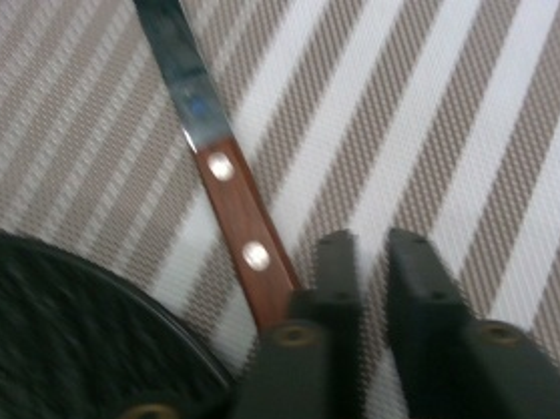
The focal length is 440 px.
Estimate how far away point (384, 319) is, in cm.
11.7
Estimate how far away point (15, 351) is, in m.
0.11
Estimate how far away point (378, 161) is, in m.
0.13
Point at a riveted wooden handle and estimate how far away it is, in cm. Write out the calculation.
Location: (259, 257)
Opposite edges: (226, 241), (272, 223)
Apparent span = √((272 - 226)² + (241 - 223)²) = 49 px
True span ≈ 1.4 cm
Depth = focal length × true span / apparent span = 440 × 1.4 / 49 = 12.6 cm
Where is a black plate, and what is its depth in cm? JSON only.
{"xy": [37, 339], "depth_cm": 10.8}
